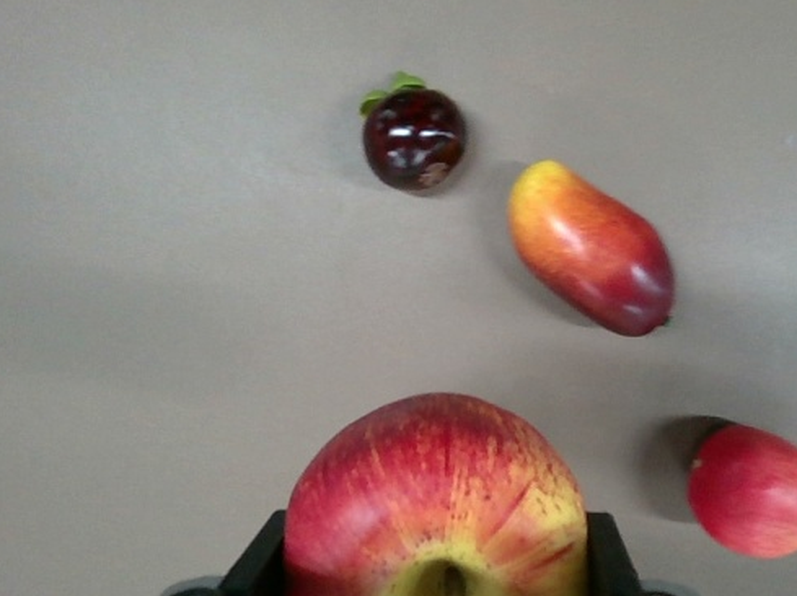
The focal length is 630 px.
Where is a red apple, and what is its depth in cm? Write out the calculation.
Pixel: (434, 533)
Edge pixels: (286, 548), (584, 548)
Span in the image = 584 - 286 = 298 px
True span ≈ 6.3 cm
Depth = focal length × true span / span in the image = 630 × 6.3 / 298 = 13.3 cm
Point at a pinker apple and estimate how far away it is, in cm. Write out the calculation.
Pixel: (760, 499)
Edge pixels: (730, 547), (784, 439)
Span in the image = √((784 - 730)² + (547 - 439)²) = 121 px
True span ≈ 7.2 cm
Depth = focal length × true span / span in the image = 630 × 7.2 / 121 = 37.5 cm
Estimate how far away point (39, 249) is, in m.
0.405
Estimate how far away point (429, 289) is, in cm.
41.2
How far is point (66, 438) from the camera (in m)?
0.422
